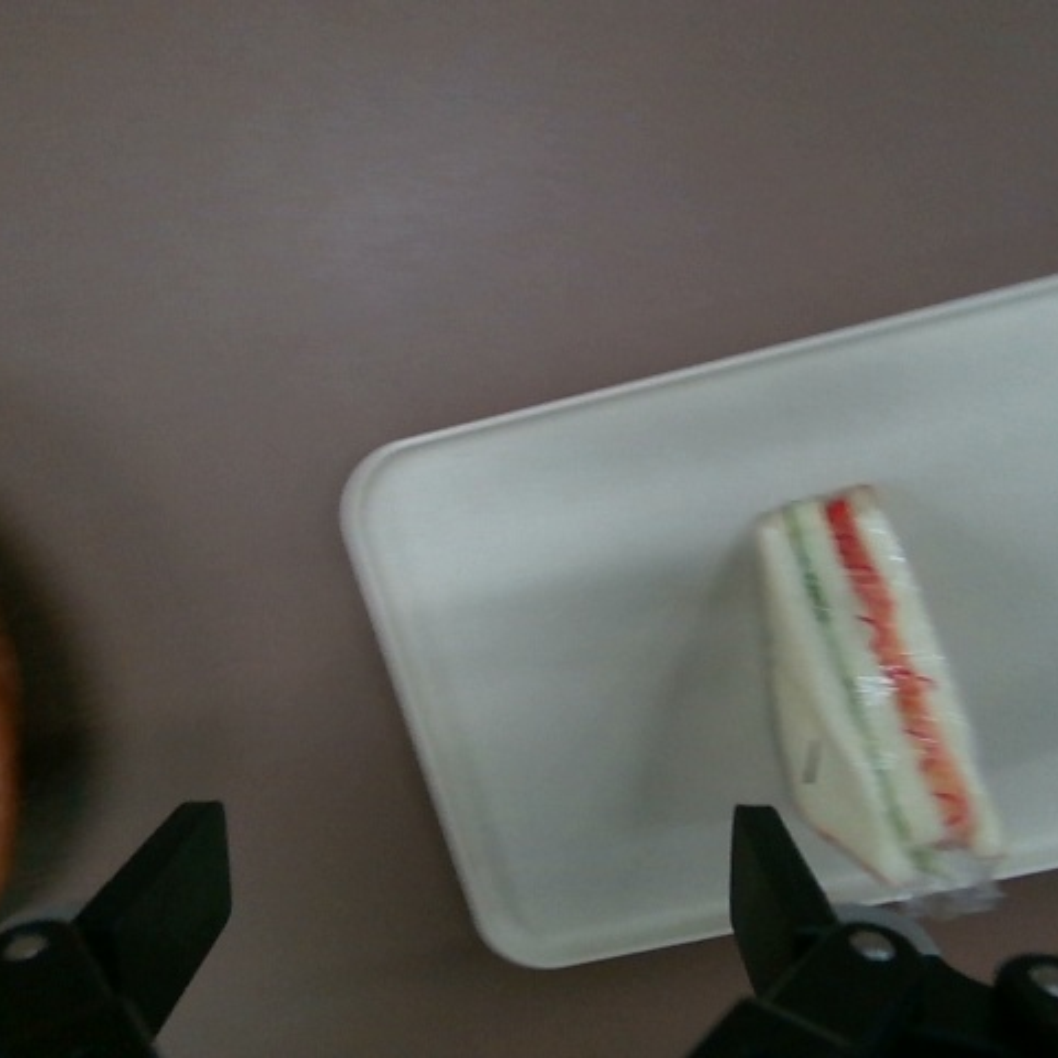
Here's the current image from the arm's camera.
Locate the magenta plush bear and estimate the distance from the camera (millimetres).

not found

Estimate depth: the tray at (567, 640). Report lengths in millimetres.

~374 millimetres

